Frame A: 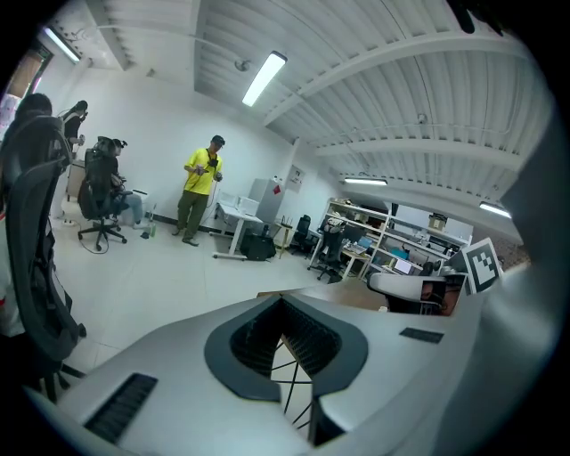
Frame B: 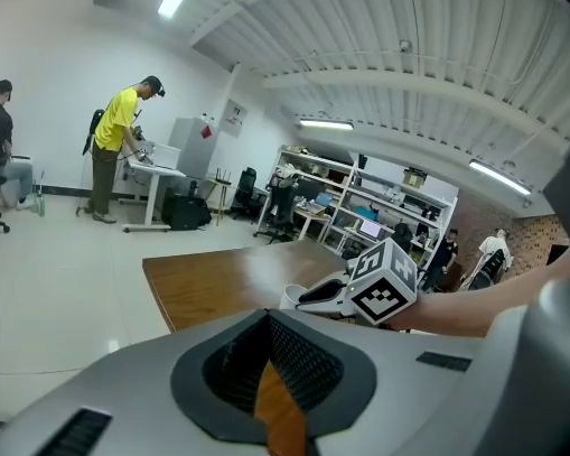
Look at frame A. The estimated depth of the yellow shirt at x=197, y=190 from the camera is 1.80m.
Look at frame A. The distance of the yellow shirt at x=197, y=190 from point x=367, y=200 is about 4.96m.
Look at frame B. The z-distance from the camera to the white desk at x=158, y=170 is 1.39m.
